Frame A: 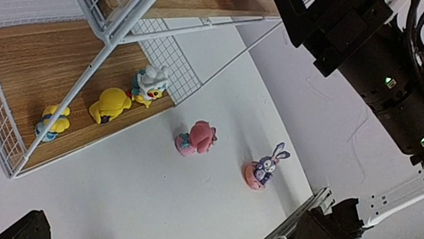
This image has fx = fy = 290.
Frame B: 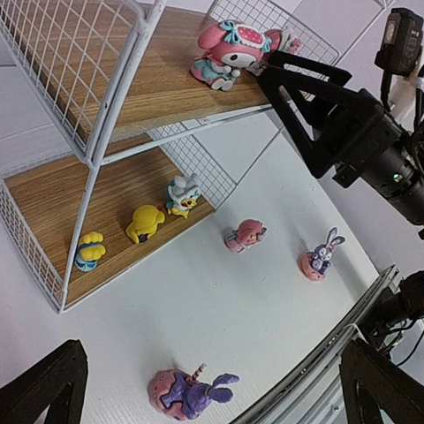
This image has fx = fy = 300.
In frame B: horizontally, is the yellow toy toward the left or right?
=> left
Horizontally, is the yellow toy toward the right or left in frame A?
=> left
